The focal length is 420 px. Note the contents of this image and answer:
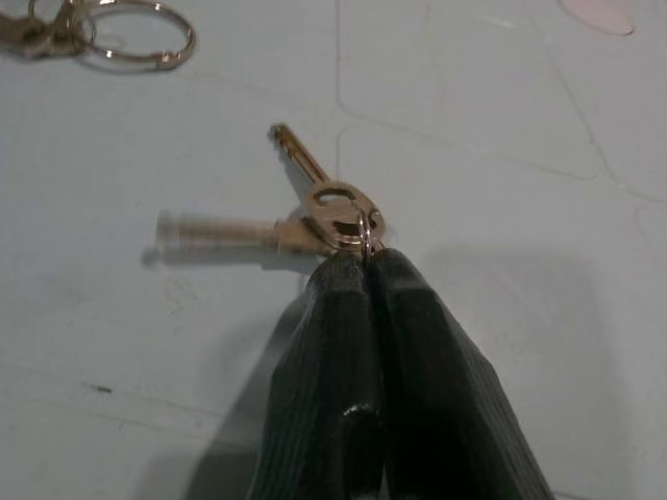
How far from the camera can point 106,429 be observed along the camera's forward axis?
0.259 ft

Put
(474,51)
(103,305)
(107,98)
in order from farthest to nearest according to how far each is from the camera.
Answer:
(474,51), (107,98), (103,305)

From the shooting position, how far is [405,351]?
64 millimetres

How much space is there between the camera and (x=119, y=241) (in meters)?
0.101

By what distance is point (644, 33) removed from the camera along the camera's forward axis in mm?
241

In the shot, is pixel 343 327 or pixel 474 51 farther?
pixel 474 51

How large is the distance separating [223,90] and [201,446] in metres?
0.106

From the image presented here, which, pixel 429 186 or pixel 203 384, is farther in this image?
pixel 429 186

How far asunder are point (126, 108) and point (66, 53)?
3.4cm

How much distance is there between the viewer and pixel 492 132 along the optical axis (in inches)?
6.18

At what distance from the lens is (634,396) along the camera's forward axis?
10.5 cm

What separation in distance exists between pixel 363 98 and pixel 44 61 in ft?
0.332

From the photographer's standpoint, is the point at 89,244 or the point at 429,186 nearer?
the point at 89,244

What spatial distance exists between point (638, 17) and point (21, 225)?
328 mm

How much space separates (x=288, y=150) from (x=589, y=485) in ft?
0.368

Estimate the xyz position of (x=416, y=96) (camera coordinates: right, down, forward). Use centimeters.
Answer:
(3.1, -5.5, 15.7)

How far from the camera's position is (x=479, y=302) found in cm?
11.4

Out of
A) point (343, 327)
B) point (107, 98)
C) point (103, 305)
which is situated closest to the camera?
point (343, 327)

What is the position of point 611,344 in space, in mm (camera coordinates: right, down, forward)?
(76, 28, 115)

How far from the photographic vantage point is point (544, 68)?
0.193 meters

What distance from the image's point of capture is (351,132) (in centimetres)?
14.0

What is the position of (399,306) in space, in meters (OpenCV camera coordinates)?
(0.011, 0.011, 0.072)

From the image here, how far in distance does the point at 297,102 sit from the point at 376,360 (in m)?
0.102
